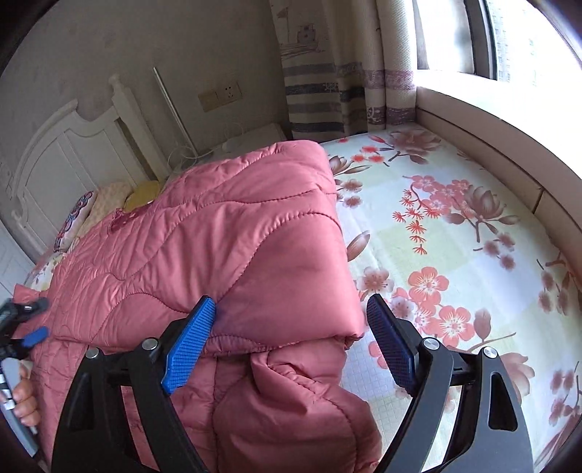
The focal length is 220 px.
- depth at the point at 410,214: 6.8 inches
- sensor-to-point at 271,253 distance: 4.7 inches
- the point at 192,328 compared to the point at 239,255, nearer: The point at 192,328
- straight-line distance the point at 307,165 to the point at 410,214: 3.8 inches
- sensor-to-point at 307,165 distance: 6.9 inches
